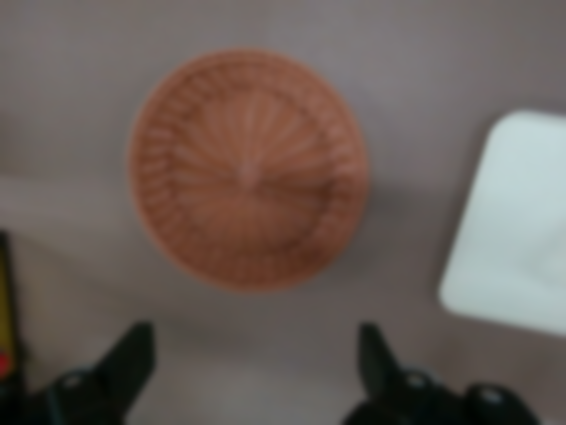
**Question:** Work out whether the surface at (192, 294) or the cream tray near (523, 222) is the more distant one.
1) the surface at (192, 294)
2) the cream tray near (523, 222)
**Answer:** 1

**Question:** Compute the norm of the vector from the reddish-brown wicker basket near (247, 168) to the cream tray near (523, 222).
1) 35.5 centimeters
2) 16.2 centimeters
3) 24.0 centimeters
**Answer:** 1

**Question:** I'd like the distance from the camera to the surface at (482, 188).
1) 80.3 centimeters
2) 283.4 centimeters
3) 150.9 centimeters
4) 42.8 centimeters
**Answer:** 4

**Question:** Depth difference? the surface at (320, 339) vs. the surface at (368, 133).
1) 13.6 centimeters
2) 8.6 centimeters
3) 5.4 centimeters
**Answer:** 2

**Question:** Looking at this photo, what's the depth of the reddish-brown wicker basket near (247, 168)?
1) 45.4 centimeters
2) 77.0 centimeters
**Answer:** 1

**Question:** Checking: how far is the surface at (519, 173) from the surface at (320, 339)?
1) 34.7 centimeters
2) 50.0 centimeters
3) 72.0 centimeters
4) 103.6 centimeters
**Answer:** 1

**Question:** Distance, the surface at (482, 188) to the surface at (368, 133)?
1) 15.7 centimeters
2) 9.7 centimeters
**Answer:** 1

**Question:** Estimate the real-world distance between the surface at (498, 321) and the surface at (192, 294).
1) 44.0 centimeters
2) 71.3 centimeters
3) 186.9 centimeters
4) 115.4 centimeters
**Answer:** 1

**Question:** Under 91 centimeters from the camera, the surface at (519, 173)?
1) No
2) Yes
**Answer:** 2

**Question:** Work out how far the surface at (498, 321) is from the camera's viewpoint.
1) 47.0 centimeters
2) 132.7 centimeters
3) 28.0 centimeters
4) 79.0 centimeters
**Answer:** 1

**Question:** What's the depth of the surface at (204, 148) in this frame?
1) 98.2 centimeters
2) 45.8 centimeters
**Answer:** 2

